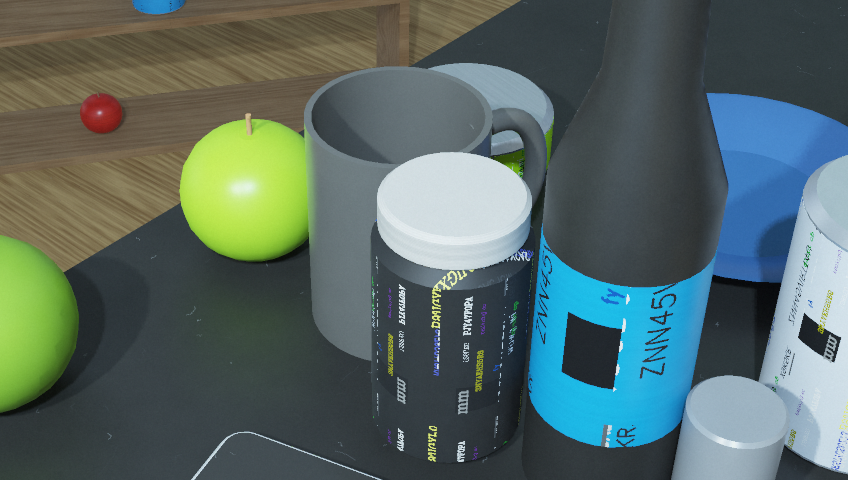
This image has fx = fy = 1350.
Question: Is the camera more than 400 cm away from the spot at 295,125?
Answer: No.

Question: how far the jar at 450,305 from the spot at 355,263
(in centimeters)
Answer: I get 8.3 cm.

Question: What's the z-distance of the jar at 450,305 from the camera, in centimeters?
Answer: Roughly 47.4 cm from the viewpoint.

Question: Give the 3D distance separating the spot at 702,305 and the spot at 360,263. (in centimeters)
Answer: Just about 14.8 cm.

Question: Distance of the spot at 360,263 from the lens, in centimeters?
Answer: It's 54.6 cm away.

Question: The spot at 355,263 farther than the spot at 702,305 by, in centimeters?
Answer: Something like 8.6 cm.

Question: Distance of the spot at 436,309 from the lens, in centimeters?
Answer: Roughly 47.6 cm.

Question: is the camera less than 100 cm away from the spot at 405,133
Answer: Yes.

